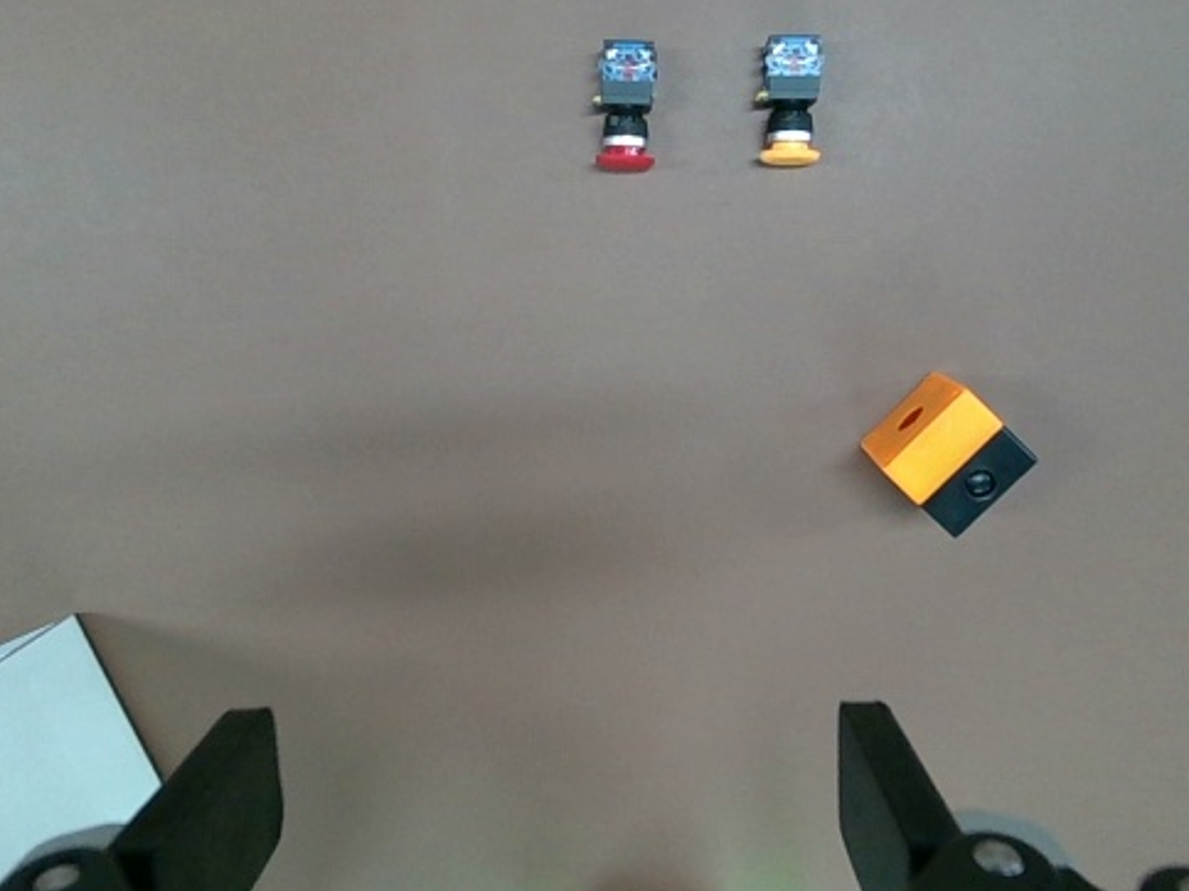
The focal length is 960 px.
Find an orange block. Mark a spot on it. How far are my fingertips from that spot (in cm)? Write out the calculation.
Where the fingertips would meet: pixel (558, 722), depth ≈ 16.4 cm
Orange block: pixel (941, 422), depth ≈ 58.2 cm
Forward = object depth − fingertip depth = 58.2 − 16.4 = 41.8 cm
Right of the fingertips ≈ 20.7 cm
Down from the fingertips ≈ -3.1 cm
Distance = √(forward² + right² + down²) = √(41.8² + 20.7² + (-3.1)²) = 46.7 cm
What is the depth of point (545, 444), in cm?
67.2
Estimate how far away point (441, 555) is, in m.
0.688
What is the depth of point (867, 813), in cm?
13.4
